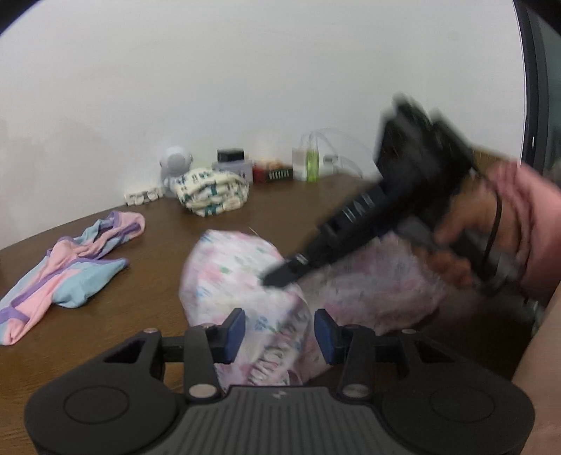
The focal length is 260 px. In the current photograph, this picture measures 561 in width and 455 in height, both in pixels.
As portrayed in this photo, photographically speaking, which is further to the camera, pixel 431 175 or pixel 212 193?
pixel 212 193

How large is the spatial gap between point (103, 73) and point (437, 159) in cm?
73.0

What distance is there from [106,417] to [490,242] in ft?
0.753

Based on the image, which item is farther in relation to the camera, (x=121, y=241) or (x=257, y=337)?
(x=121, y=241)

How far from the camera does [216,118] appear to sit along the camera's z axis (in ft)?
2.139

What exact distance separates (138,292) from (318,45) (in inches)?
36.13

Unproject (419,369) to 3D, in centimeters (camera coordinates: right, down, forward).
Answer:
(4.1, 3.4, 6.4)

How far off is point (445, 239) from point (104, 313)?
1.154 ft

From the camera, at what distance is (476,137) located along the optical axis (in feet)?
2.537

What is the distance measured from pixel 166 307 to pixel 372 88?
3.589 feet

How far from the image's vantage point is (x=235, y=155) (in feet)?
2.203

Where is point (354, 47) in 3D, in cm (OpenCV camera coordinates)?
(28.7, -79.9, 74.8)

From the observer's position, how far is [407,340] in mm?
87

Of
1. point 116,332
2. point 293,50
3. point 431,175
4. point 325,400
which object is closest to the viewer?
point 325,400

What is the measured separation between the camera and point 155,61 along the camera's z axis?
48.5cm

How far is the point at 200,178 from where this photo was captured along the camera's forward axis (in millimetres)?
535

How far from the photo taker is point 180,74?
0.539m

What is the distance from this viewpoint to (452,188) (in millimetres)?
165

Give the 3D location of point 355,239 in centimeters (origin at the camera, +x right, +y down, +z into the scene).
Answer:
(4.9, -0.9, 16.7)

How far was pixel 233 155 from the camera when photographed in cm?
66.7

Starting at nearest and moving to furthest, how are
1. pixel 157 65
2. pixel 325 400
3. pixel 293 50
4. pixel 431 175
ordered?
pixel 325 400 → pixel 431 175 → pixel 157 65 → pixel 293 50

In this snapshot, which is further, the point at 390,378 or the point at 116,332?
the point at 116,332

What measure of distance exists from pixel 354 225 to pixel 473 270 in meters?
0.110
